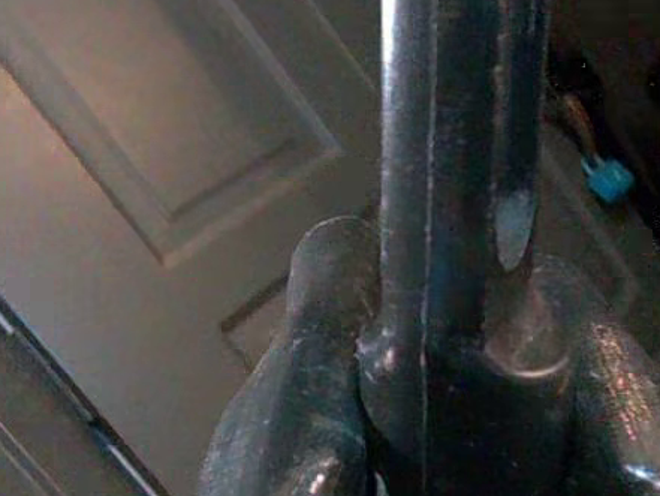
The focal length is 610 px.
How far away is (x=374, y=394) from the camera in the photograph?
0.060 meters

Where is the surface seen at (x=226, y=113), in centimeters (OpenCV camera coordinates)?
(-10.3, -13.6, 62.7)

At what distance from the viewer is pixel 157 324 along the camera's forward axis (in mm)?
544

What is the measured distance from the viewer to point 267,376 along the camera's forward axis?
65 mm

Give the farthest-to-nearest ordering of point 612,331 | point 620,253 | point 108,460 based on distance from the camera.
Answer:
point 620,253, point 108,460, point 612,331

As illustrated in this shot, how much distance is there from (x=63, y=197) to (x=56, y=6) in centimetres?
18.2

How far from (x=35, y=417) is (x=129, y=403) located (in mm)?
68

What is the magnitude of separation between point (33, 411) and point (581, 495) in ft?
1.650

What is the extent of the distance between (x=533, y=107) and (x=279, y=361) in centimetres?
3.7

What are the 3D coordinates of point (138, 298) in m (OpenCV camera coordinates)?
(-0.164, 0.044, 0.542)

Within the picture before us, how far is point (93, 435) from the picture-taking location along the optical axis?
1.661ft

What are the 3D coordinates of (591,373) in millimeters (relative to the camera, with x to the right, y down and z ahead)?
(27, 13, 61)

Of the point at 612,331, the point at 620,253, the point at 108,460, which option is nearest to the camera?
the point at 612,331

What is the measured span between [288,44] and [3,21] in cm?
26.8

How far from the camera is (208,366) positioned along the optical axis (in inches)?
21.75

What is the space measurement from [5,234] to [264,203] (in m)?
0.225

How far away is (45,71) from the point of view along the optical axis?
55.8cm

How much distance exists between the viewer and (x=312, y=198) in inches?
25.51

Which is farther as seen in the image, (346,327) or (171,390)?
(171,390)

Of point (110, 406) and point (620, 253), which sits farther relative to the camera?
point (620, 253)

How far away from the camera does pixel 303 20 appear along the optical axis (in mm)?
698

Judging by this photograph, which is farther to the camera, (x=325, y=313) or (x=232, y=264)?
(x=232, y=264)

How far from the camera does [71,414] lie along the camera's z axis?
1.652 feet
